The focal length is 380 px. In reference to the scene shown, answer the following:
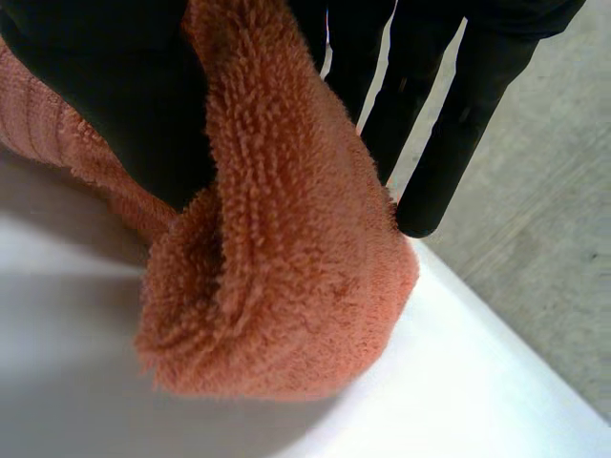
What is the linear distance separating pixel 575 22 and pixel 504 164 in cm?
23.6

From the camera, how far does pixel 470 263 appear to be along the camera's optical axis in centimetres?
60.9

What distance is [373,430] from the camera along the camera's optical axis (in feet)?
0.51

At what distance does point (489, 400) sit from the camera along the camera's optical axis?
0.839 ft

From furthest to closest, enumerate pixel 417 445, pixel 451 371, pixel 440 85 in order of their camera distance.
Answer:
pixel 440 85, pixel 451 371, pixel 417 445

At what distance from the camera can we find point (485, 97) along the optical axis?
0.11 metres

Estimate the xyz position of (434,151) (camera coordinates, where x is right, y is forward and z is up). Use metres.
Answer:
(0.042, 0.119, 0.024)

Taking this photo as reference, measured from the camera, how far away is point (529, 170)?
0.58 m

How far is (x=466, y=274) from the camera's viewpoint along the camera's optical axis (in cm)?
61.1

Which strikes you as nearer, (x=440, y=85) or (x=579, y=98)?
(x=579, y=98)

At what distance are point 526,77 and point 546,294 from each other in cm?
34.4

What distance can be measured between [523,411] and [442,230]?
390 mm

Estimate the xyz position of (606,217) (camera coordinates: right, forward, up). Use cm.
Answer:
(41.9, 51.2, 1.2)

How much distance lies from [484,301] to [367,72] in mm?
553

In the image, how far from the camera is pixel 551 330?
0.53 meters

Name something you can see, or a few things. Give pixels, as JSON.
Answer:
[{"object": "thick folded towel", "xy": [285, 287]}]

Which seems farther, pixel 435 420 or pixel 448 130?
pixel 435 420

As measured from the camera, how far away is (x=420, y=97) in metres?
0.13
